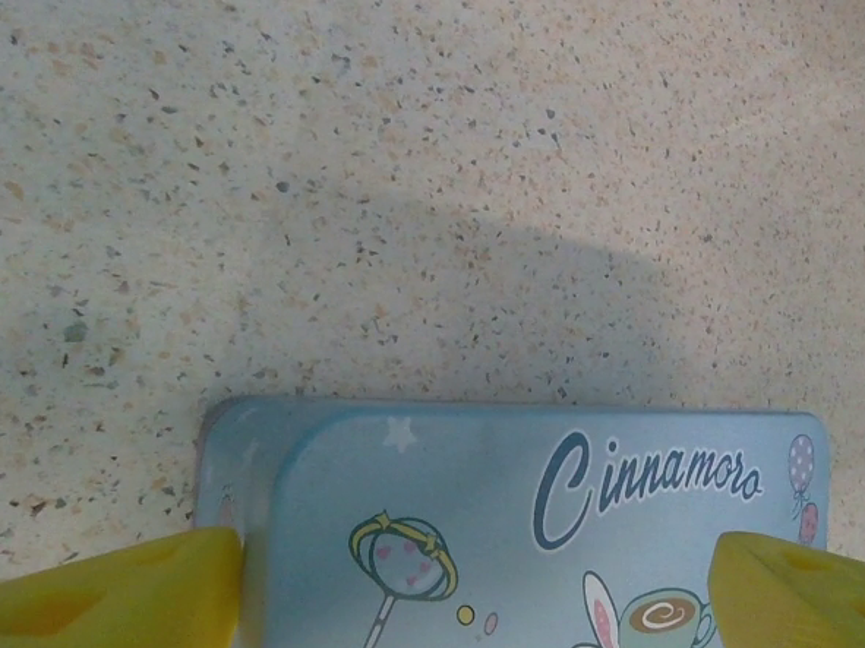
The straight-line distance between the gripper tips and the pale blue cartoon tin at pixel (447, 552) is 0.6 cm.
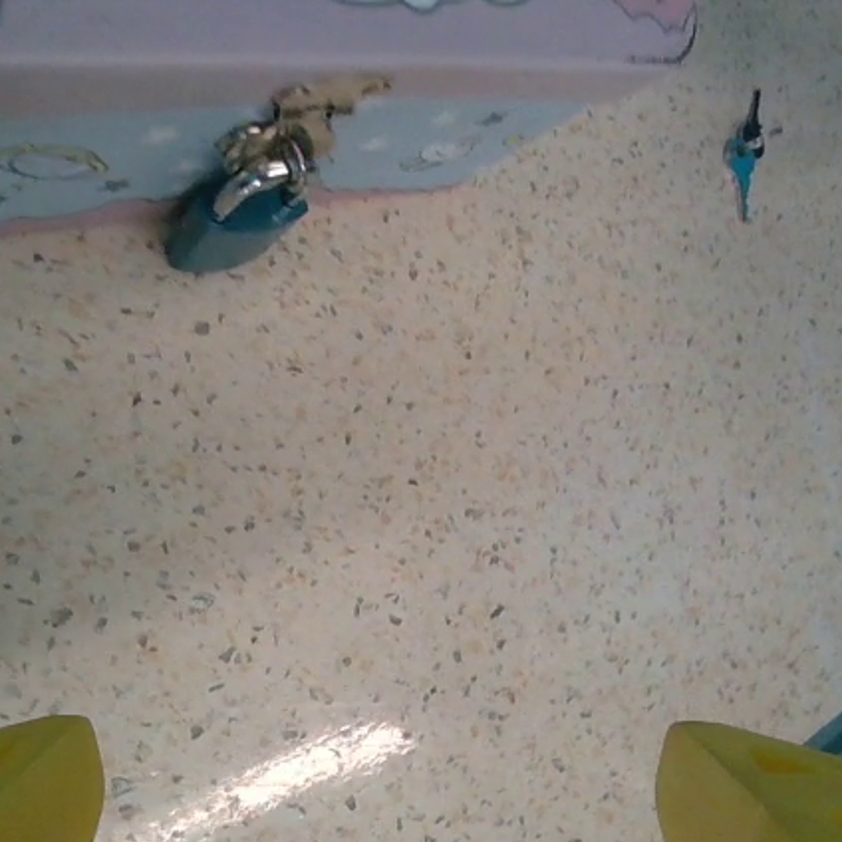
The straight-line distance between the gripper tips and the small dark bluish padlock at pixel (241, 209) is 11.1 cm.
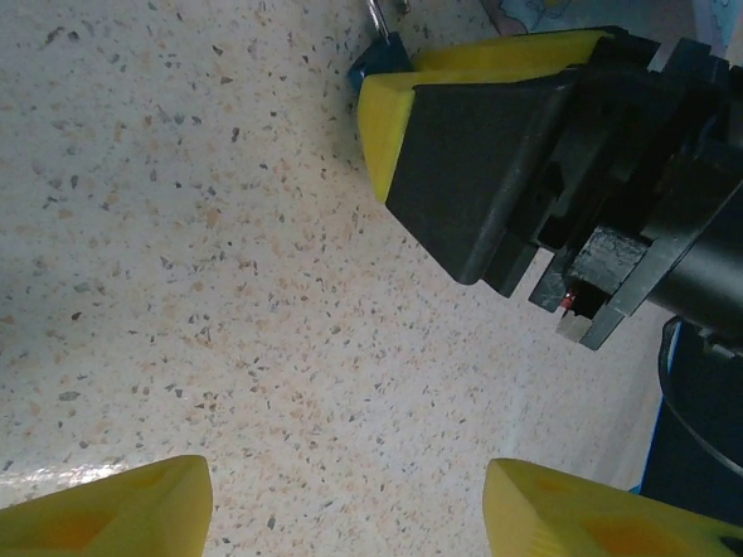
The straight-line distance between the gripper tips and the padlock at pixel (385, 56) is 14.1 cm.
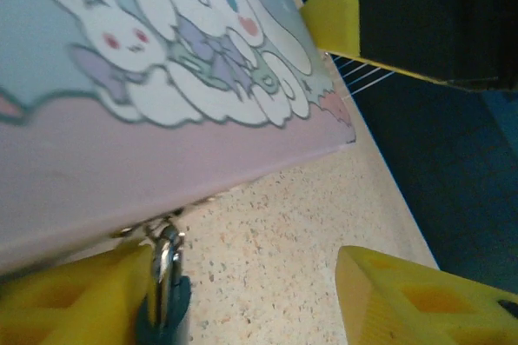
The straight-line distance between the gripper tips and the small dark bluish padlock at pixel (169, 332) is 2.5 cm.
